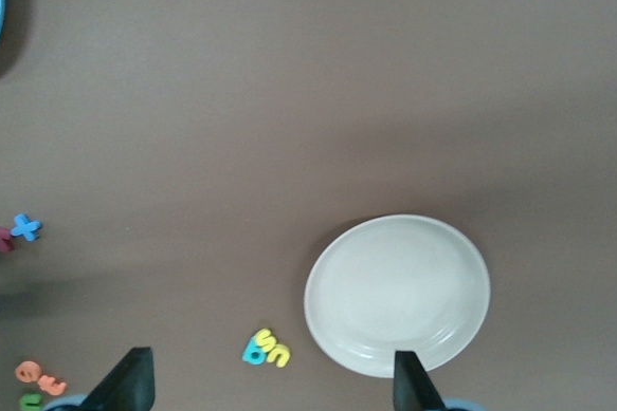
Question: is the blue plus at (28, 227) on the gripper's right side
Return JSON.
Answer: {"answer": false}

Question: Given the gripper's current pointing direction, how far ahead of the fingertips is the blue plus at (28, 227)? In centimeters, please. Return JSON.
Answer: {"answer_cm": 28.0}

